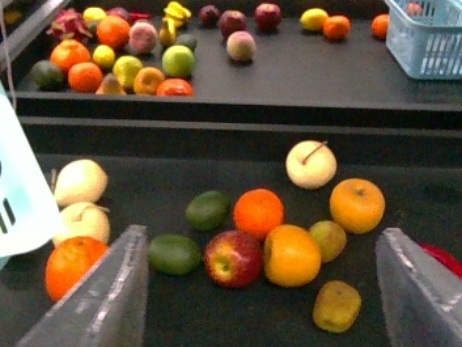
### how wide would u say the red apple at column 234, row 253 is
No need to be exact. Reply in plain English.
The real-world width of the red apple at column 234, row 253 is close to 3in.

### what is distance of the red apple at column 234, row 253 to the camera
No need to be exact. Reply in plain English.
The red apple at column 234, row 253 has a depth from the camera of 28in.

